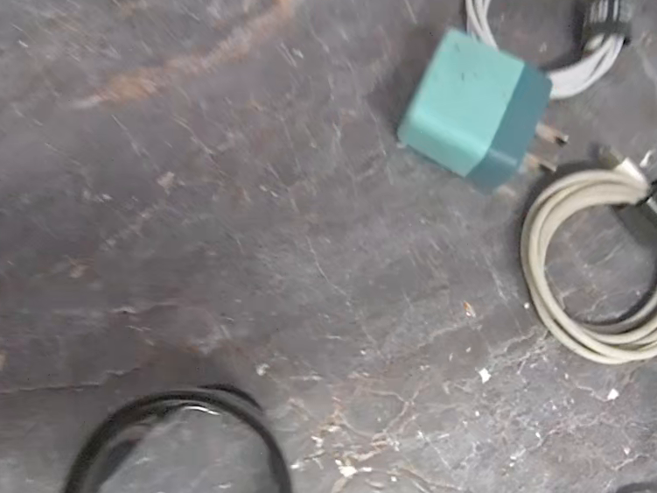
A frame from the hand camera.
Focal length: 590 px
Prompt: What does the teal adapter seen at (482, 97) measure across? Give it in cm. Just the number.
Response: 4.7

Prompt: Tell me the distance between the camera and the teal adapter seen at (482, 97). Give it in cm. Just the number.
Response: 22.0

